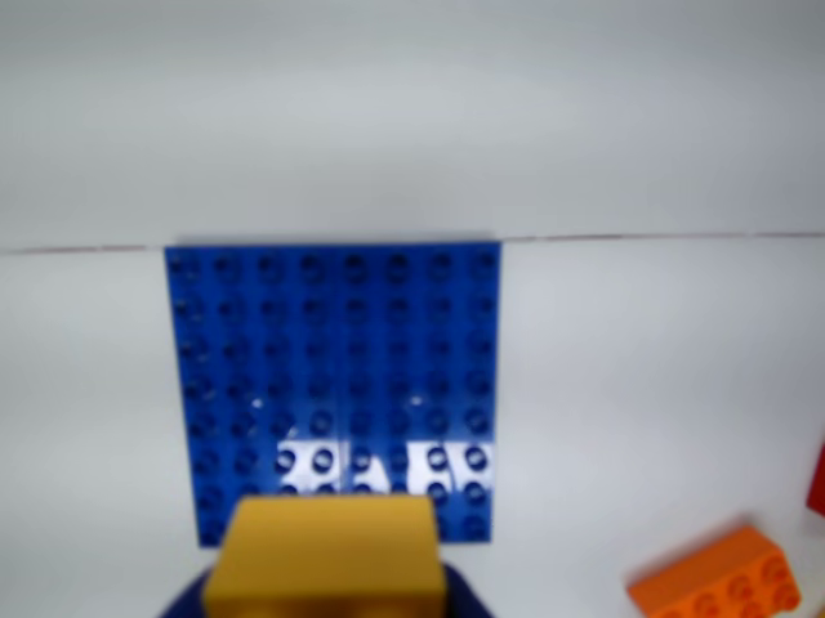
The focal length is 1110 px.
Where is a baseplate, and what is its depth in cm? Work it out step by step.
Pixel: (337, 366)
Edge pixels: (183, 396), (493, 391)
Apparent size = √((493 − 183)² + (396 − 391)²) = 310 px
Physical size ≈ 10.5 cm
Depth = focal length × physical size ÷ apparent size = 1110 × 10.5 ÷ 310 = 37.6 cm
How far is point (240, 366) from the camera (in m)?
0.375
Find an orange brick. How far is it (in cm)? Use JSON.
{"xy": [737, 578], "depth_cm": 39.0}
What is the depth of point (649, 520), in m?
0.400
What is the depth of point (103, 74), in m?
0.357
